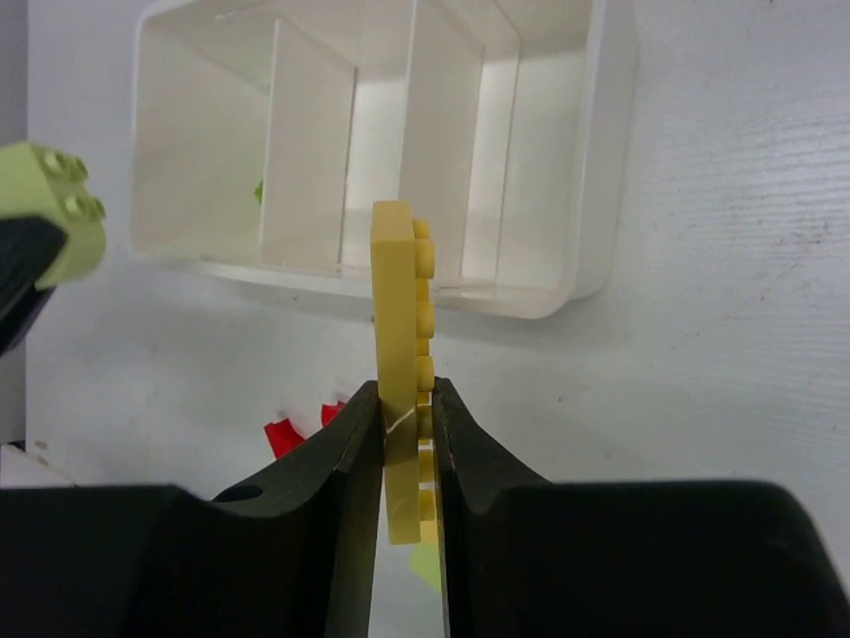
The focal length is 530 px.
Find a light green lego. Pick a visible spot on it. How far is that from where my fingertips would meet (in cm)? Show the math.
Where the fingertips would meet: at (409, 390), depth ≈ 14.9 cm
Light green lego: at (43, 180), depth ≈ 18.2 cm
Forward = object depth − fingertip depth = 18.2 − 14.9 = 3.3 cm
Right of the fingertips ≈ -12.9 cm
Down from the fingertips ≈ -6.9 cm
Distance = √(forward² + right² + down²) = √(3.3² + (-12.9)² + (-6.9)²) = 15.0 cm
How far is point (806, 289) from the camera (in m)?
0.20
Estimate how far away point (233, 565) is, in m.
0.04
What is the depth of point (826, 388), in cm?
20.1
